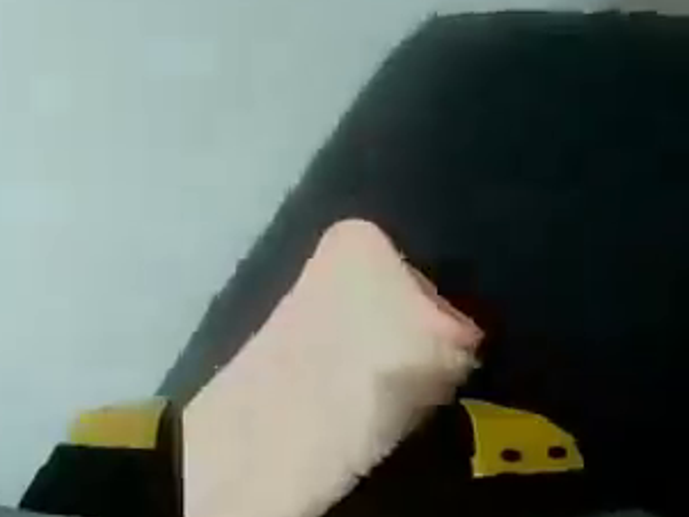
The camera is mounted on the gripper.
Taking depth into account, the spot at pixel (58, 62) and the spot at pixel (275, 62) are one hundred seventy-three millimetres apart.
From where the picture was taken, the spot at pixel (163, 170) is about three hundred sixty-two millimetres away.
From the look of it, the spot at pixel (195, 58) is three hundred twenty-nine millimetres from the camera.
The image puts the spot at pixel (204, 156) at a depth of three hundred sixty-seven millimetres.
The spot at pixel (227, 90) sits three hundred forty-eight millimetres from the camera.
